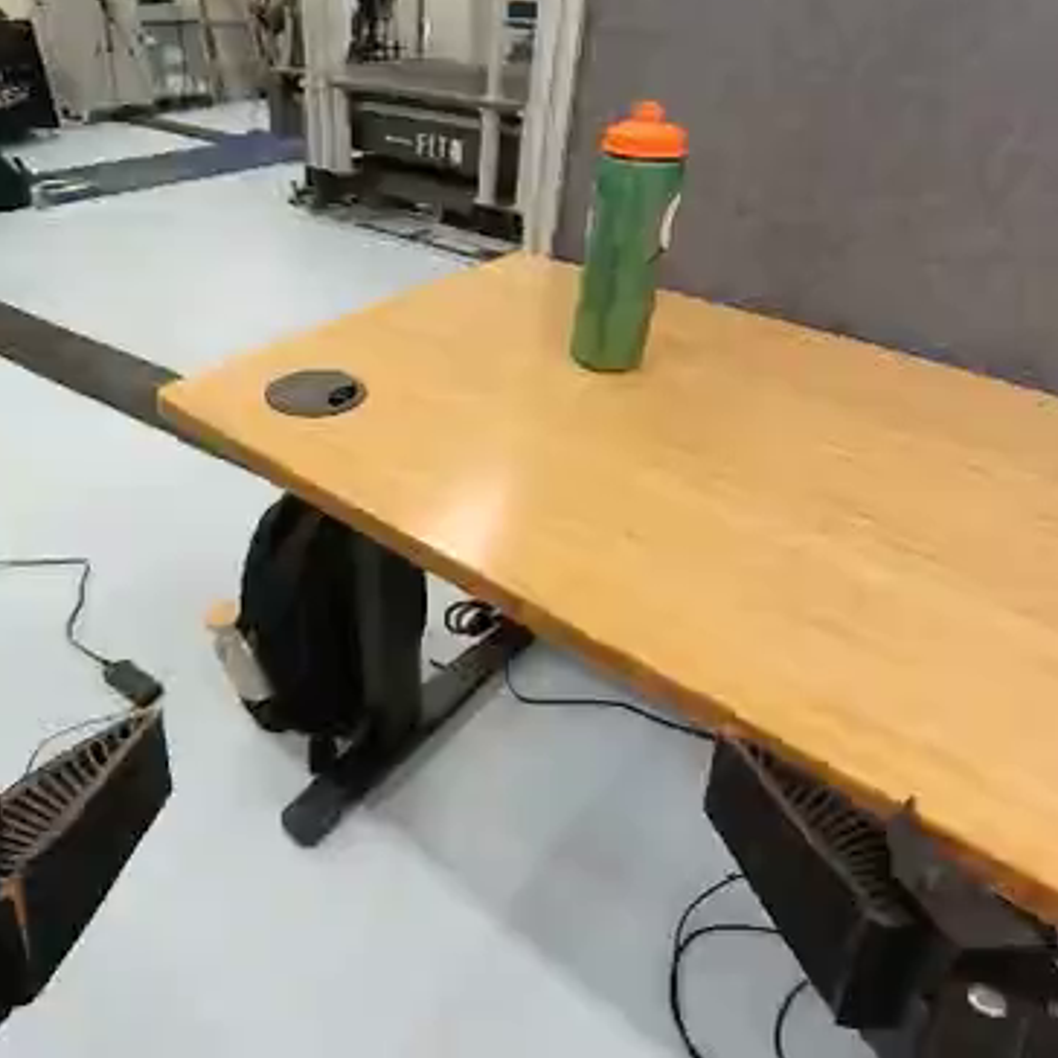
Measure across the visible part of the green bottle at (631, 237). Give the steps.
True size ~ 7.2 cm
Opposite edges: (588, 230), (668, 243)
Size in the image = sqrt((668 - 588)**2 + (243 - 230)**2) = 81 px
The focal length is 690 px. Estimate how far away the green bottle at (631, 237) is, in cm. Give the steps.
Distance = focal length * true size / size in the image = 690 * 7.2 / 81 = 61.3 cm
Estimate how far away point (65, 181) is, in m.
3.939
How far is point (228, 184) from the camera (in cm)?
398.5
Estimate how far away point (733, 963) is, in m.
0.927
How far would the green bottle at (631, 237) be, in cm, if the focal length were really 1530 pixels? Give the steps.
Distance = focal length * true size / size in the image = 1530 * 7.2 / 81 = 136.0 cm
